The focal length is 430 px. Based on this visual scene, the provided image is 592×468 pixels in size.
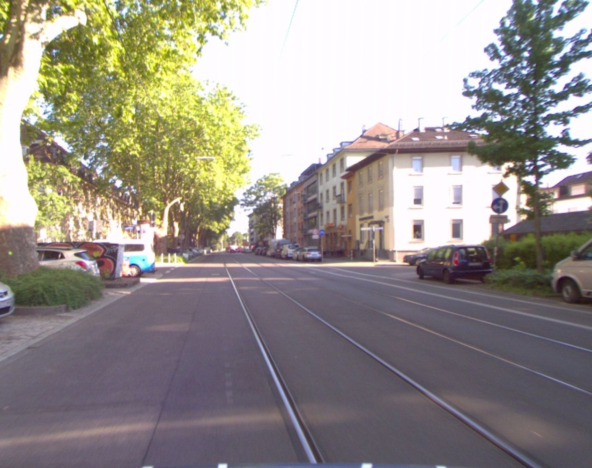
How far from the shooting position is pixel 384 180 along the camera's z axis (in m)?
41.2

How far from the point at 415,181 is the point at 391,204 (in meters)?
2.84

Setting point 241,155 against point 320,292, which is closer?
point 320,292

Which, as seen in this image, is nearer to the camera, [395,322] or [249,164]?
[395,322]

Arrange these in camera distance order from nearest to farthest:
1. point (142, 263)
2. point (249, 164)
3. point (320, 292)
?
1. point (320, 292)
2. point (142, 263)
3. point (249, 164)

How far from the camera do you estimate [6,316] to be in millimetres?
7785

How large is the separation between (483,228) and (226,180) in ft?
81.0

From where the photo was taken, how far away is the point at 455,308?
460 inches

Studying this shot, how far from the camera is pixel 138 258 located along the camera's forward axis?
21889 millimetres

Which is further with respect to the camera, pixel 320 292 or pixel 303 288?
pixel 303 288

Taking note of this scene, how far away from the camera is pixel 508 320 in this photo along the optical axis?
9.73 meters

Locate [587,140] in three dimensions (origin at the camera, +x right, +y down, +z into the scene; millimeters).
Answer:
(8750, -2831, 15143)

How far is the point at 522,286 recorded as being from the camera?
15.2m

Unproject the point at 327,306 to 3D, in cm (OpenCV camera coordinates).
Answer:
(70, 195, 1159)

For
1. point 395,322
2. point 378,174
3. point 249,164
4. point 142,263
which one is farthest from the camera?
point 249,164

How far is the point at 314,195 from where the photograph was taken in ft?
237

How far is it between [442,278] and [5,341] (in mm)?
18304

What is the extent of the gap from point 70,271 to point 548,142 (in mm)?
15080

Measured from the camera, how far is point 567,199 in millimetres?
62976

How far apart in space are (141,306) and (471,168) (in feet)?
116

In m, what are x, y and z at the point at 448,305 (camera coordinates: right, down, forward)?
(3.90, 1.92, 12.18)

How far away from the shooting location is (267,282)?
19.1 m

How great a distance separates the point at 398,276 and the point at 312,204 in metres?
51.4
